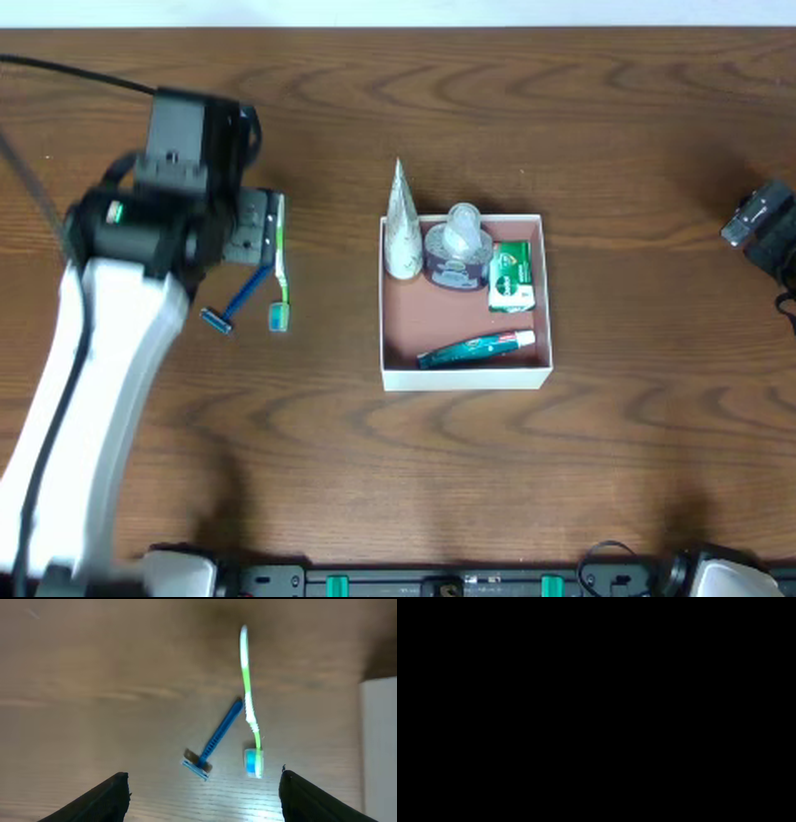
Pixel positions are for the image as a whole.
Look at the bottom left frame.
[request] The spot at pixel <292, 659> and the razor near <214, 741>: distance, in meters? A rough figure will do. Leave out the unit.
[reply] 0.15
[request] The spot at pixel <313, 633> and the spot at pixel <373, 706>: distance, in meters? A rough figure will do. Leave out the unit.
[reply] 0.11
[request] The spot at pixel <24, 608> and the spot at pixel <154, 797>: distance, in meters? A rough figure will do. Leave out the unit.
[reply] 0.37
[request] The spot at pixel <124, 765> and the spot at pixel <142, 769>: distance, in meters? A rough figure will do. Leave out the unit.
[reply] 0.03
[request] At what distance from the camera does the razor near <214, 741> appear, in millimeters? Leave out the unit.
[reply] 276
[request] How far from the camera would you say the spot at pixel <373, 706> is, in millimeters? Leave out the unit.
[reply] 226
